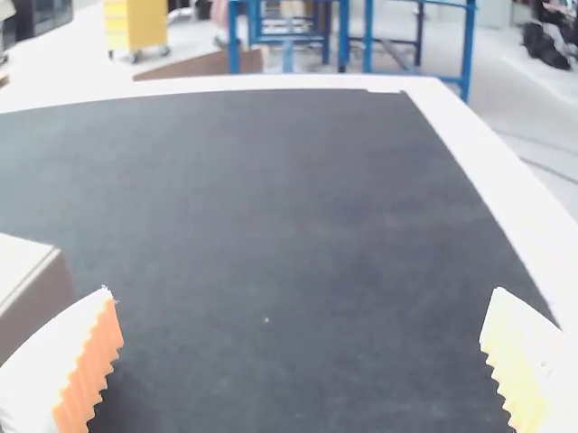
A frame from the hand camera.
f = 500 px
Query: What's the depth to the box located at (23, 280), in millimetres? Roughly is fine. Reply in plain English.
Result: Close to 273 mm.
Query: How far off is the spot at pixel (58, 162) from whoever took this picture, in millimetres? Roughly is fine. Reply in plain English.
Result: It's roughly 653 mm from the lens.
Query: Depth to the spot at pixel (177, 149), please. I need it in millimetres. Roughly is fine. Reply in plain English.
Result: 677 mm, roughly.
